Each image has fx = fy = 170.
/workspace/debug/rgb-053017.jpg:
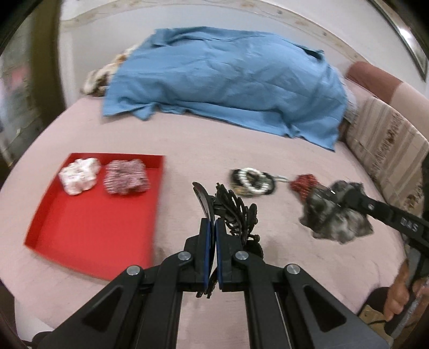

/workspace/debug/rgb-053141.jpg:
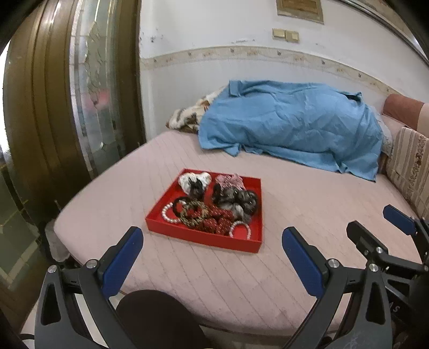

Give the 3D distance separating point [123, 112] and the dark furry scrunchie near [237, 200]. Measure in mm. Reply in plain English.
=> Close to 1048 millimeters.
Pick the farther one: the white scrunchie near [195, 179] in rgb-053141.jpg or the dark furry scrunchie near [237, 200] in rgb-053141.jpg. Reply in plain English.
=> The white scrunchie is farther.
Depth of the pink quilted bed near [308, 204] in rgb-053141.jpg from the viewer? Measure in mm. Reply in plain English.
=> That's 418 millimeters.
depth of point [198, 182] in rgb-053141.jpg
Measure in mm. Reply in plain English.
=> Point [198, 182] in rgb-053141.jpg sits about 424 millimeters away.
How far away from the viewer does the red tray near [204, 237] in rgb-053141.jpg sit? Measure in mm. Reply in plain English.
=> 294 millimeters, roughly.
